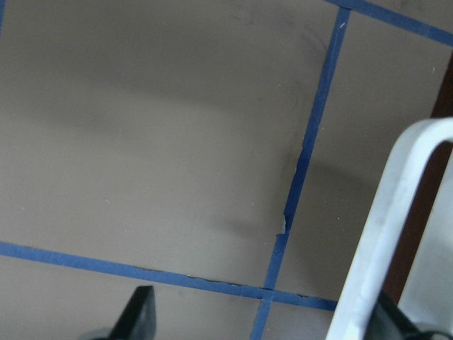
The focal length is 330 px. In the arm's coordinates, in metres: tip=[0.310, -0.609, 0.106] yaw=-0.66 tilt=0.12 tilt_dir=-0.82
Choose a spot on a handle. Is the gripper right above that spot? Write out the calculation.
Handle: pixel (396, 234)
Where the gripper would land: (228, 228)
Offset right in the image: about 0.060 m
Offset up in the image: about 0.032 m
Image right, in the arm's axes = (cos(yaw), sin(yaw)) = (cos(-0.66), sin(-0.66)) = (0.790, -0.613)
Image up, in the arm's axes = (-sin(yaw), cos(yaw)) = (0.613, 0.790)
Move = offset right * image right + offset up * image up = 0.060 * (0.790, -0.613) + 0.032 * (0.613, 0.790) = (0.067, -0.011) m
New position = tip + move = (0.310, -0.609) + (0.067, -0.011) = (0.377, -0.620) m
Length of the move = sqrt(0.067^2 + (-0.011)^2) = 0.068 m
Lined up (within 0.02 m)? 0.068 >= 0.02, so no
